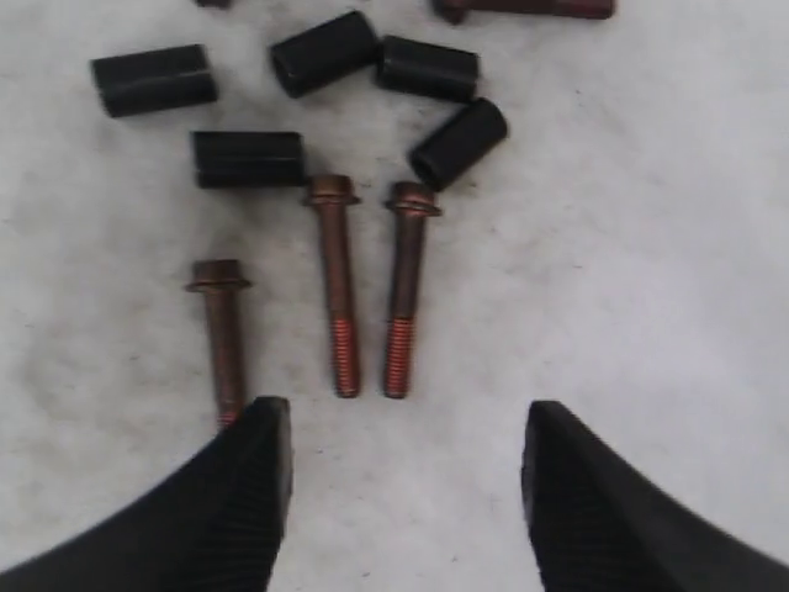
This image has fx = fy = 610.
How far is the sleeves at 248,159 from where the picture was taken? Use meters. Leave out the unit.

0.190

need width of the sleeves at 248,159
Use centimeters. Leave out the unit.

1.7

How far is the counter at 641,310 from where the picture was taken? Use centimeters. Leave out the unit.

24.1

